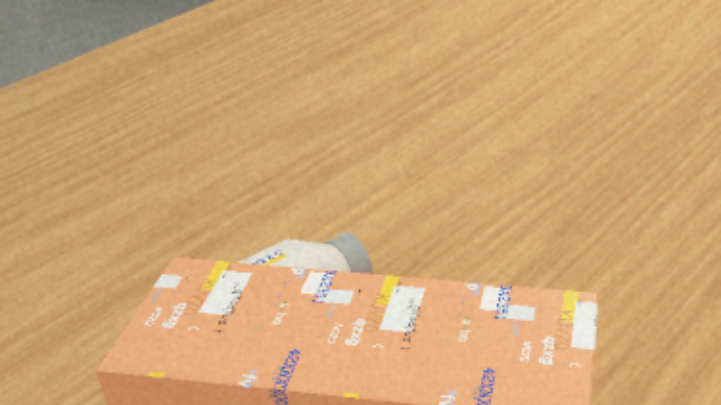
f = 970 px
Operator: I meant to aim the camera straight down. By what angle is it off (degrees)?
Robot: 57°
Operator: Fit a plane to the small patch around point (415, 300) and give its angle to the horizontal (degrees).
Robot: 0°
